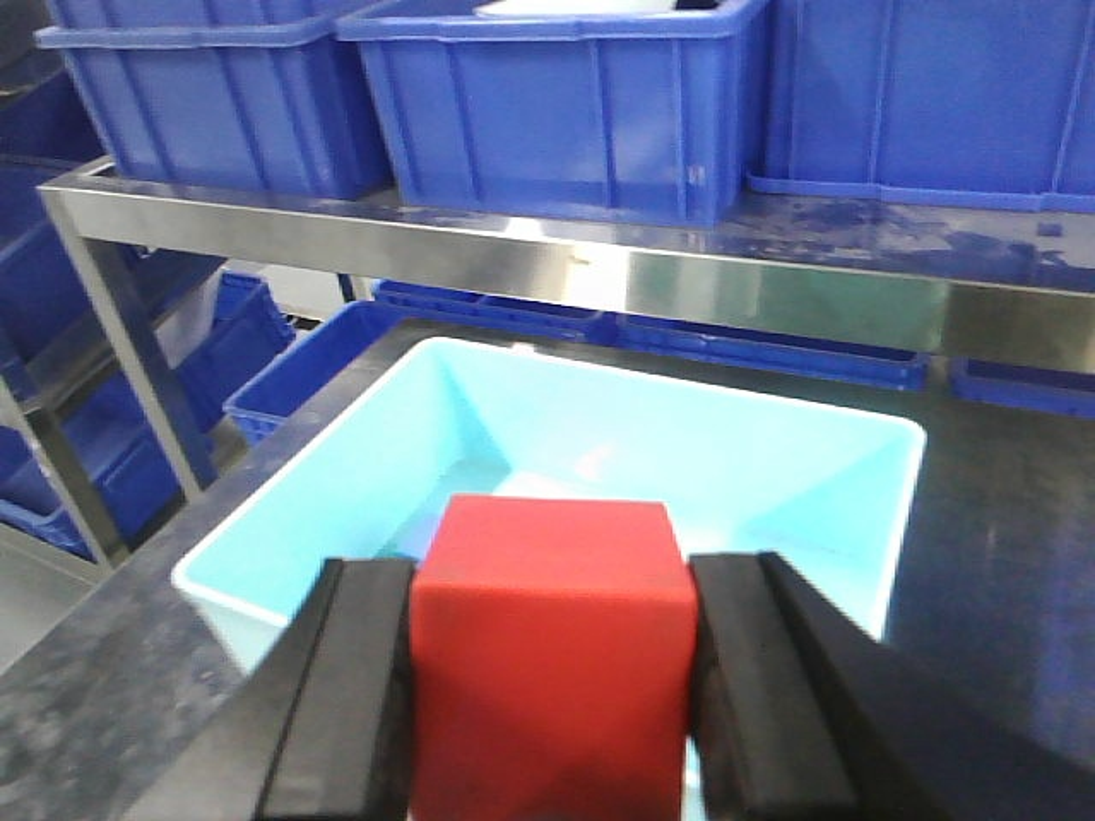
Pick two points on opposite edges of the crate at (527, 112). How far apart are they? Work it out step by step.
Physical size ≈ 33.2 cm
Edge pixels: (380, 112), (762, 112)
Size in the image = 762 − 380 = 382 px
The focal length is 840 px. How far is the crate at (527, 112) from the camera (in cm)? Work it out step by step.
Depth = focal length × physical size / size in the image = 840 × 33.2 / 382 = 73.0 cm
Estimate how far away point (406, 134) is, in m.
0.760
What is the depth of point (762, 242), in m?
0.636
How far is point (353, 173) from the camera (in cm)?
82.3
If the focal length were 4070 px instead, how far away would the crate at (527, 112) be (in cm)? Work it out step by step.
Depth = focal length × physical size / size in the image = 4070 × 33.2 / 382 = 353.7 cm
